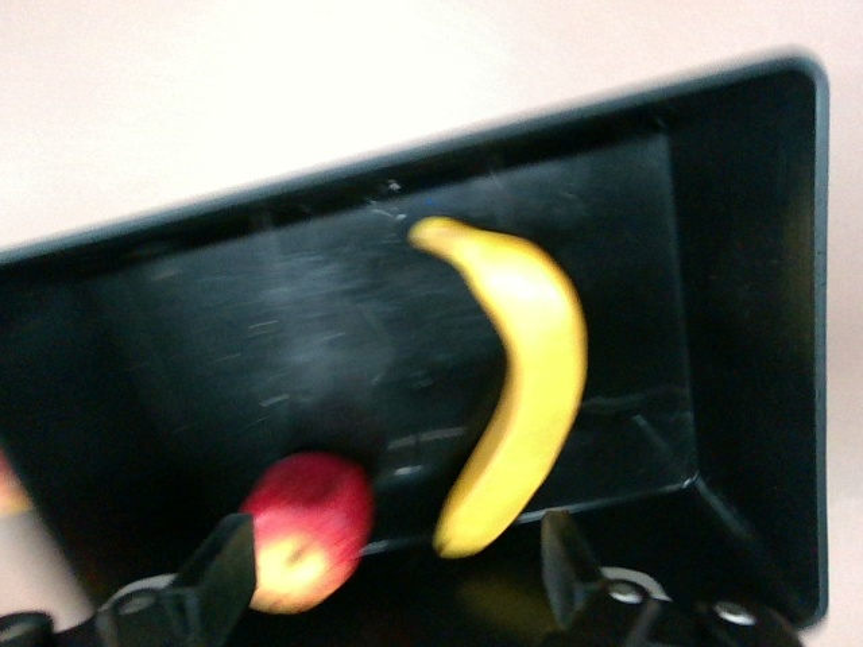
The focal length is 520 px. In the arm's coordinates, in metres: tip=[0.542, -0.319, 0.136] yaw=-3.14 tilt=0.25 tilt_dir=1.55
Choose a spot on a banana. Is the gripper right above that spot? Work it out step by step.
Banana: at (523, 401)
Where the gripper would land: (418, 359)
Gap right in the picture ~ 0.054 m
Gap up in the picture ~ -0.008 m
Picture right, in the arm's axes = (cos(yaw), sin(yaw)) = (cos(-3.14), sin(-3.14)) = (-1.000, -0.002)
Picture up, in the arm's axes = (-sin(yaw), cos(yaw)) = (0.002, -1.000)
Move = gap right * picture right + gap up * picture up = 0.054 * (-1.000, -0.002) + (-0.008) * (0.002, -1.000) = (-0.054, 0.008) m
Goal = tip + move = (0.542, -0.319) + (-0.054, 0.008) = (0.488, -0.311) m
Distance to move = sqrt((-0.054)**2 + 0.008**2) = 0.055 m
Lined up (within 0.02 m)? 0.055 >= 0.02, so no
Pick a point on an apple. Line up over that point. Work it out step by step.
Apple: at (312, 531)
Where the gripper would land: (418, 359)
Gap right in the picture ~ -0.051 m
Gap up in the picture ~ -0.065 m
Picture right, in the arm's axes = (cos(yaw), sin(yaw)) = (cos(-3.14), sin(-3.14)) = (-1.000, -0.002)
Picture up, in the arm's axes = (-sin(yaw), cos(yaw)) = (0.002, -1.000)
Move = gap right * picture right + gap up * picture up = -0.051 * (-1.000, -0.002) + (-0.065) * (0.002, -1.000) = (0.051, 0.065) m
Goal = tip + move = (0.542, -0.319) + (0.051, 0.065) = (0.593, -0.254) m
Distance to move = sqrt(0.051**2 + 0.065**2) = 0.083 m
Lined up to begin with (within 0.02 m)? 0.083 >= 0.02, so no
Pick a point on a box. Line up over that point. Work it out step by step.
Box: at (755, 339)
Where the gripper would land: (418, 359)
Gap right in the picture ~ 0.155 m
Gap up in the picture ~ 0.029 m
Picture right, in the arm's axes = (cos(yaw), sin(yaw)) = (cos(-3.14), sin(-3.14)) = (-1.000, -0.002)
Picture up, in the arm's axes = (-sin(yaw), cos(yaw)) = (0.002, -1.000)
Move = gap right * picture right + gap up * picture up = 0.155 * (-1.000, -0.002) + 0.029 * (0.002, -1.000) = (-0.155, -0.029) m
Goal = tip + move = (0.542, -0.319) + (-0.155, -0.029) = (0.387, -0.348) m
Distance to move = sqrt((-0.155)**2 + (-0.029)**2) = 0.158 m
Lined up to begin with (within 0.02 m)? 0.158 >= 0.02, so no
